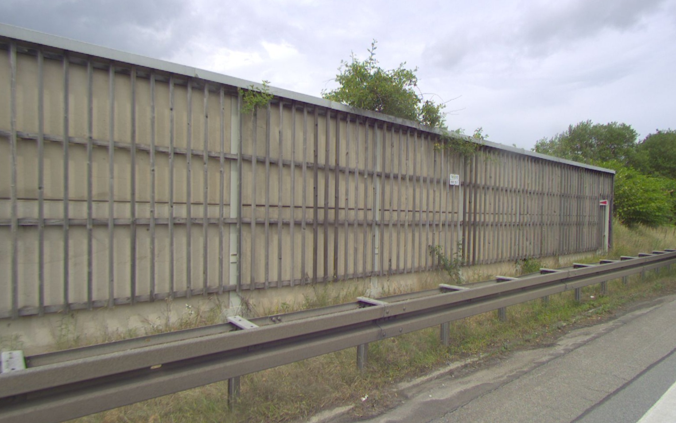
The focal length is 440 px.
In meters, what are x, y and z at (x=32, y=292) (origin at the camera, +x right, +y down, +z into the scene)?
(-2.83, 0.73, 4.07)

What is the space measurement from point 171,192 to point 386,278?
382cm

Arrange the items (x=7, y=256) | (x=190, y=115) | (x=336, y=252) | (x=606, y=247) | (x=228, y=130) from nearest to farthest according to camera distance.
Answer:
(x=7, y=256), (x=190, y=115), (x=228, y=130), (x=336, y=252), (x=606, y=247)

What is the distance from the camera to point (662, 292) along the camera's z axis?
897 centimetres

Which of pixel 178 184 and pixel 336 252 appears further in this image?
pixel 336 252

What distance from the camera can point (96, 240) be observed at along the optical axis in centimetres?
443

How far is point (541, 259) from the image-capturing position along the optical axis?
10670 millimetres

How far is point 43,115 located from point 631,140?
4042cm

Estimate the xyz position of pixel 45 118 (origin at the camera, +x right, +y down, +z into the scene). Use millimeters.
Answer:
(-2758, -846, 4157)

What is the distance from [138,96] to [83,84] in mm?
507

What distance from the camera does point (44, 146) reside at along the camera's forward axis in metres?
4.17

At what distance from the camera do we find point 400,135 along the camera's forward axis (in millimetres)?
7399

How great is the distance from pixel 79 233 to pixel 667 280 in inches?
471

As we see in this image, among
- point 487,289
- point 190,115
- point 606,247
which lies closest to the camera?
point 190,115

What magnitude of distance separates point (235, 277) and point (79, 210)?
6.09 ft

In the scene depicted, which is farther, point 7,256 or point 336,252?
point 336,252

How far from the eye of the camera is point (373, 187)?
7.01m

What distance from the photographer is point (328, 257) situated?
647 centimetres

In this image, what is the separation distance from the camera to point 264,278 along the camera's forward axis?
574 cm

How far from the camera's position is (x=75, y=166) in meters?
4.34

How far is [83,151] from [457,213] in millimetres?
6496

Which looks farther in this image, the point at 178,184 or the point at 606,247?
the point at 606,247

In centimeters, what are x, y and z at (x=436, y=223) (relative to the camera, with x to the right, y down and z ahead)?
(181, 22, 807)
